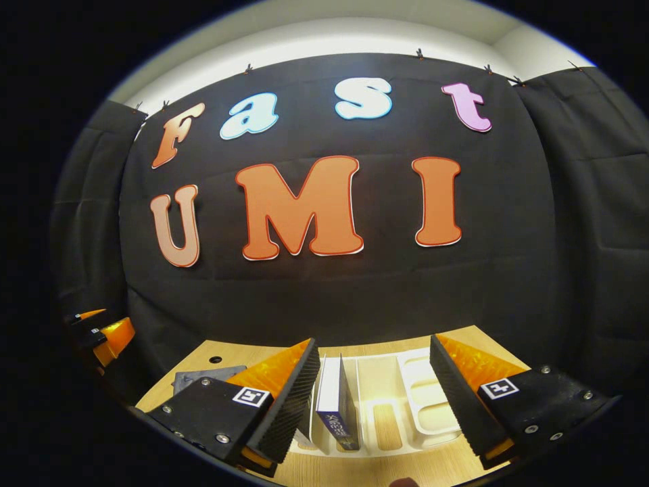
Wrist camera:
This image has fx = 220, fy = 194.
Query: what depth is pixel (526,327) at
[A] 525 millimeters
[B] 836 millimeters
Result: A
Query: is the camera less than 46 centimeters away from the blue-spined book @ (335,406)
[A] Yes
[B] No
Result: A
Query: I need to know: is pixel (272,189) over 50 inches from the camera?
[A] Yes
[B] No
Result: B
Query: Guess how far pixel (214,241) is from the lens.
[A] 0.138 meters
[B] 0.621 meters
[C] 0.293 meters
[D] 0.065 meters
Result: B
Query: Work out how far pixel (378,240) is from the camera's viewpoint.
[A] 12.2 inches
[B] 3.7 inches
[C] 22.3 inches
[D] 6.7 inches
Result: C
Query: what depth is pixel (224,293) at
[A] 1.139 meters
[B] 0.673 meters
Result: B
